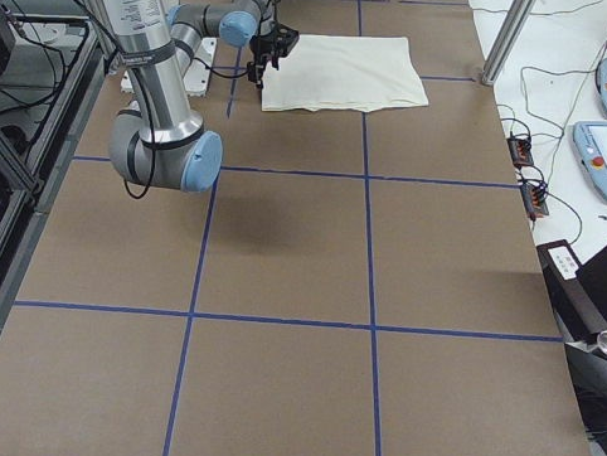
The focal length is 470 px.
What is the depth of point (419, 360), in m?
0.966
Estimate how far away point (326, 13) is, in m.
1.649
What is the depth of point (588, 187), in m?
1.345
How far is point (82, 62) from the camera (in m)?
2.568
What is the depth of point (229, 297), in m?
1.041
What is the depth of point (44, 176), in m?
2.250
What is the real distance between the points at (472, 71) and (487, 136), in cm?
26.8
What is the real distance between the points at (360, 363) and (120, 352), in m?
0.503
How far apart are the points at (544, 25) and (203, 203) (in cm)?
149.6
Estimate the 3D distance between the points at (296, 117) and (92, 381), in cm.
84.2
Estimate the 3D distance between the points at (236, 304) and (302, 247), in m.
0.207
